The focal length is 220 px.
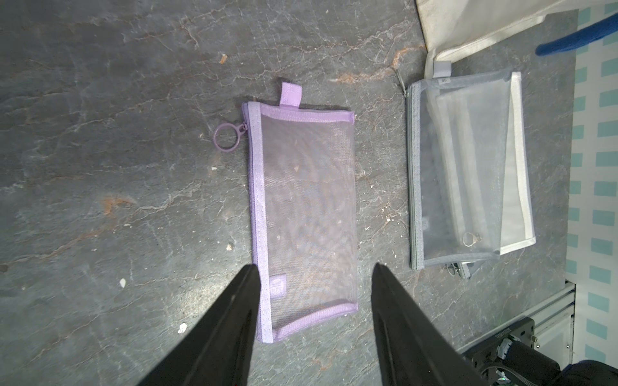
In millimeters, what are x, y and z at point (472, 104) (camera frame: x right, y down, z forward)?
(202, -98, 272)

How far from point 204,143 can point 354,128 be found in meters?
0.158

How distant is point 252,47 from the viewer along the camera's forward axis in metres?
0.201

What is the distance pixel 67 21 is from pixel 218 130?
0.115m

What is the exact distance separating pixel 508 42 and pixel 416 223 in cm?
35.0

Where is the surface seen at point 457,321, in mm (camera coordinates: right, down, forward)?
(231, 199, 341)

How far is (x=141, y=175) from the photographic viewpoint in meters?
0.171

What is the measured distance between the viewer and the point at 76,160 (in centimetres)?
15.6

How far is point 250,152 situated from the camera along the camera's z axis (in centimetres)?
19.9

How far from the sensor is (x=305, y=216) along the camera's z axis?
0.229m

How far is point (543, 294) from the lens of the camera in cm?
45.7

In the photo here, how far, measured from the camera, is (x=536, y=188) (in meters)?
0.427

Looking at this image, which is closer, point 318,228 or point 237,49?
point 237,49

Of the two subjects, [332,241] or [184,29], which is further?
[332,241]

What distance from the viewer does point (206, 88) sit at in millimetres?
188

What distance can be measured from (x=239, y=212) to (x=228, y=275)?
56 mm

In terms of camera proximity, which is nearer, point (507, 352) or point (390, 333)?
point (390, 333)
